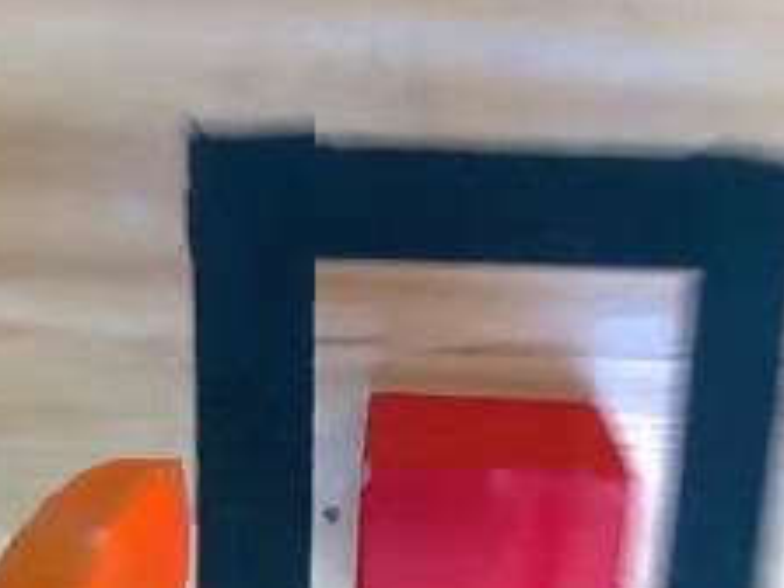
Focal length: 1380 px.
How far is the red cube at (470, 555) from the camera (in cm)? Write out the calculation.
Actual span ≈ 3.9 cm
Opposite edges: (360, 550), (622, 562)
Apparent span = sqrt((622 - 360)^2 + (562 - 550)^2) = 262 px
Distance = focal length * actual span / apparent span = 1380 * 3.9 / 262 = 20.5 cm
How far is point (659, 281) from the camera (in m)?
0.231
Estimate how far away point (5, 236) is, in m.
0.222
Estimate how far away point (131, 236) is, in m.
0.223
